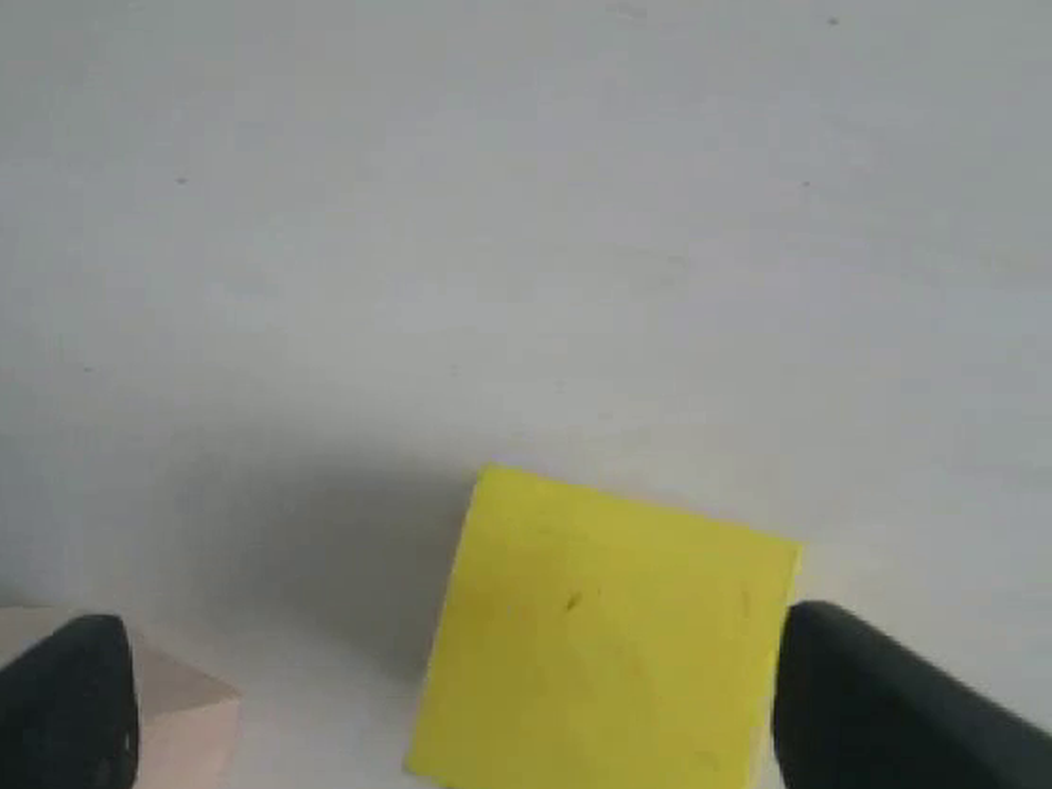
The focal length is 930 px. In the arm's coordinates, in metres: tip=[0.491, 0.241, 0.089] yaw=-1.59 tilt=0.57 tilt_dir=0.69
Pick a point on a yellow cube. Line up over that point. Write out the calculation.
Yellow cube: at (596, 674)
Going straight down, the gripper lands at: (553, 625)
Error right in the image ≈ 0.008 m
Error up in the image ≈ -0.008 m
Image right, in the arm's axes = (cos(yaw), sin(yaw)) = (cos(-1.59), sin(-1.59)) = (-0.019, -1.000)
Image up, in the arm's axes = (-sin(yaw), cos(yaw)) = (1.000, -0.019)
Move = error right × image right + error up × image up = 0.008 × (-0.019, -1.000) + (-0.008) × (1.000, -0.019) = (-0.008, -0.008) m
Goal = tip + move = (0.491, 0.241) + (-0.008, -0.008) = (0.483, 0.233) m
Length of the move = √((-0.008)² + (-0.008)²) = 0.011 m
Lined up before moving (within 0.02 m)? 0.011 < 0.02, so yes
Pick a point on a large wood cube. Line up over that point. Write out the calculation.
Large wood cube: at (175, 757)
Going straight down, the gripper lands at: (553, 625)
Error right in the image ≈ -0.106 m
Error up in the image ≈ -0.046 m
Image right, in the arm's axes = (cos(yaw), sin(yaw)) = (cos(-1.59), sin(-1.59)) = (-0.019, -1.000)
Image up, in the arm's axes = (-sin(yaw), cos(yaw)) = (1.000, -0.019)
Move = error right × image right + error up × image up = -0.106 × (-0.019, -1.000) + (-0.046) × (1.000, -0.019) = (-0.044, 0.107) m
Goal = tip + move = (0.491, 0.241) + (-0.044, 0.107) = (0.447, 0.348) m
Length of the move = √((-0.044)² + 0.107²) = 0.116 m
Lined up before moving (within 0.02 m)? 0.116 ≥ 0.02, so no
